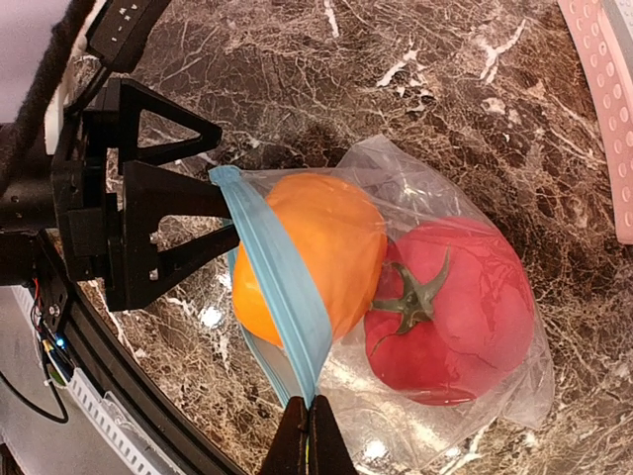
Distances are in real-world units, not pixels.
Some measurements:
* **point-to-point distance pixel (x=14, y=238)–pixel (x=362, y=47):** 40.4 cm.
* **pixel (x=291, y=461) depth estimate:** 6.1 cm.
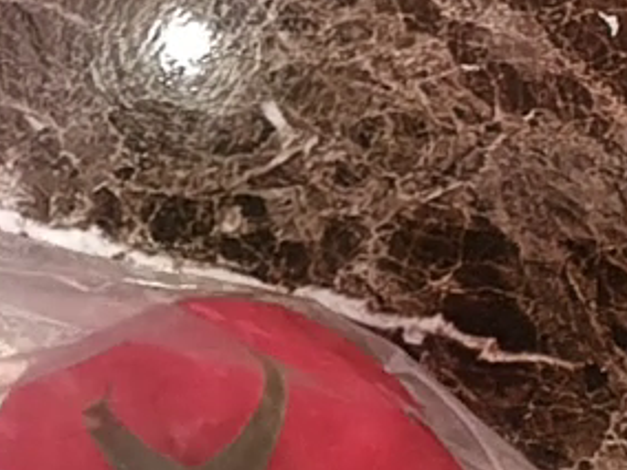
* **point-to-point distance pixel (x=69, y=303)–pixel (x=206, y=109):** 5.8 cm.
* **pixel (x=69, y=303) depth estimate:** 17.7 cm.
